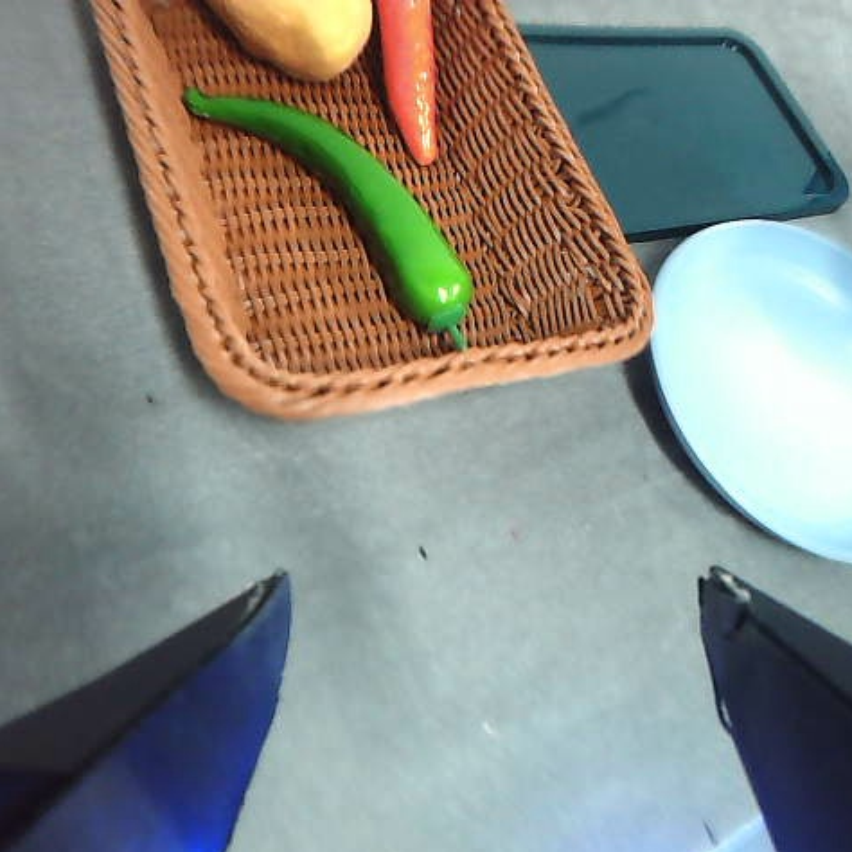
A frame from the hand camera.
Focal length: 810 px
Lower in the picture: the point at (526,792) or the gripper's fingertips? the point at (526,792)
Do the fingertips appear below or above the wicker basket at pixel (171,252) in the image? below
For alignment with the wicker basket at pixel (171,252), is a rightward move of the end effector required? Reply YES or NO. NO
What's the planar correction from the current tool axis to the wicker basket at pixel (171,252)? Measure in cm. left by 11.5 cm, up by 3.0 cm
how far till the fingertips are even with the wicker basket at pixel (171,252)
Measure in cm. 18.4 cm
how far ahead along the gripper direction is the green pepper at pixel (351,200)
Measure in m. 0.271 m
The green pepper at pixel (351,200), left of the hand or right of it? left
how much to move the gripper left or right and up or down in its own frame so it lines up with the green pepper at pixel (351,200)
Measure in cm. left by 6.7 cm, up by 4.0 cm
